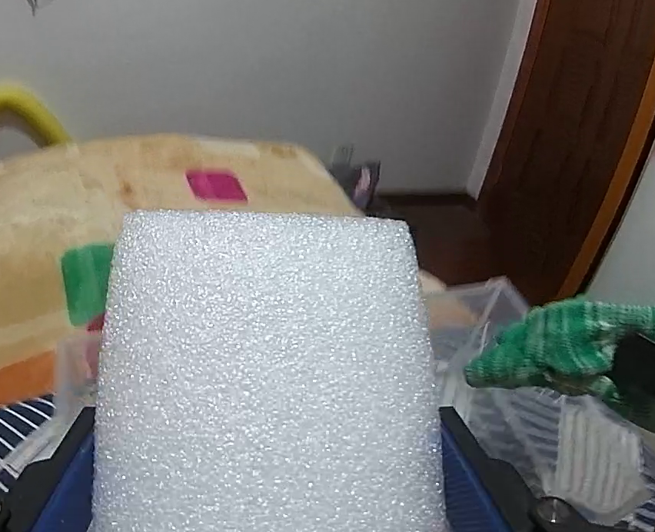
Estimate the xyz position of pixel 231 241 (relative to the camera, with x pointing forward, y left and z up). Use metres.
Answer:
(0.113, 0.023, 0.006)

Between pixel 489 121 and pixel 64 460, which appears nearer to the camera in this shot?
pixel 64 460

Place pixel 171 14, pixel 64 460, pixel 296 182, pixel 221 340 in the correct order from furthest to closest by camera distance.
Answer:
pixel 171 14
pixel 296 182
pixel 221 340
pixel 64 460

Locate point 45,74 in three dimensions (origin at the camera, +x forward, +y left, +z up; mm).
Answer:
(1116, 796, 572)

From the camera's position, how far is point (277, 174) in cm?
80.9

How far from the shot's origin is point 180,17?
48.95 inches

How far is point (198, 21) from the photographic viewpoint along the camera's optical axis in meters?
1.279

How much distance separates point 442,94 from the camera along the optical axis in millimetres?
1969

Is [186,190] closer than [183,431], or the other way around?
[183,431]

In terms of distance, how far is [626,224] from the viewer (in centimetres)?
115.5

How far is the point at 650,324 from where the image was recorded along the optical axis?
14.6 cm

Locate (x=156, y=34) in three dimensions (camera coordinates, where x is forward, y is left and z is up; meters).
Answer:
(1.236, 0.492, 0.704)

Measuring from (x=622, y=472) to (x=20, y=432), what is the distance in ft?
1.282

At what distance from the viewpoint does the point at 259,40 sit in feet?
4.660

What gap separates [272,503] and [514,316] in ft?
0.720

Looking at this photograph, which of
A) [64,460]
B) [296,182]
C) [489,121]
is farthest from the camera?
[489,121]

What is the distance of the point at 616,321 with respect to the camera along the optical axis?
15.2cm

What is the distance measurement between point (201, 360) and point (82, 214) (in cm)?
50.7

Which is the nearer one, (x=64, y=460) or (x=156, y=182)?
(x=64, y=460)

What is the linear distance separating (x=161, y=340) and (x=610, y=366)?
150mm

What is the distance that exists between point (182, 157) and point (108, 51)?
0.729 meters

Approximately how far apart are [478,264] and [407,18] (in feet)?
3.522

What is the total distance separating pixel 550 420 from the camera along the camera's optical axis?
0.295 meters
